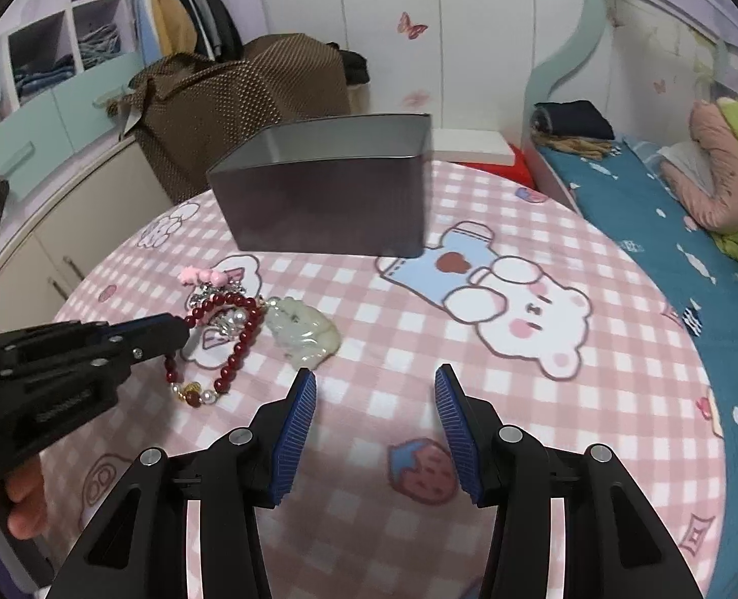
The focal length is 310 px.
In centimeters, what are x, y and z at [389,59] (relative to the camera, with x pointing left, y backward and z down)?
(-8.6, -106.8, -104.4)

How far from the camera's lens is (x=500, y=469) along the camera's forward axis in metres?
0.066

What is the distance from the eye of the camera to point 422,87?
1.150 m

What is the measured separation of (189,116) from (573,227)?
0.887 m

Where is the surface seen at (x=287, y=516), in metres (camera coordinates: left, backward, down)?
(0.034, -0.104, 0.090)

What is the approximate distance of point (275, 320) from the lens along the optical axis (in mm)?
165

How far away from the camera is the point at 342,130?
230 mm

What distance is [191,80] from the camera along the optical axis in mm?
568

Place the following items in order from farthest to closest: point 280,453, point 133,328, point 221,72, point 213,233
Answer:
point 221,72 → point 213,233 → point 133,328 → point 280,453

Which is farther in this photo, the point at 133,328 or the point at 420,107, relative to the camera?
the point at 420,107

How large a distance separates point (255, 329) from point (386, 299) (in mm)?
77

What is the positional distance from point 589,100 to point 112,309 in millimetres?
1713

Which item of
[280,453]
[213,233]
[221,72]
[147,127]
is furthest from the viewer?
[147,127]

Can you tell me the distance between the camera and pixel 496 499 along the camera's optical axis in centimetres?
6.1

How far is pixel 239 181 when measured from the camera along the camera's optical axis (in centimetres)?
17.9

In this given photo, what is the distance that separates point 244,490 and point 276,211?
0.170 m

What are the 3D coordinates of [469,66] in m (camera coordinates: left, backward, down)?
(-0.428, -1.029, -1.006)

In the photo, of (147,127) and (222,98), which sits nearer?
(222,98)

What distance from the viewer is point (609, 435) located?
0.104 meters

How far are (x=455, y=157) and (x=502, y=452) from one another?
3.949 ft

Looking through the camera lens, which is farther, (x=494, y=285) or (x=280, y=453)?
(x=494, y=285)

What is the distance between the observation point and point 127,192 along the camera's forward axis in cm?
67.7

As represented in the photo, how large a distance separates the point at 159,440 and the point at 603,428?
0.738ft
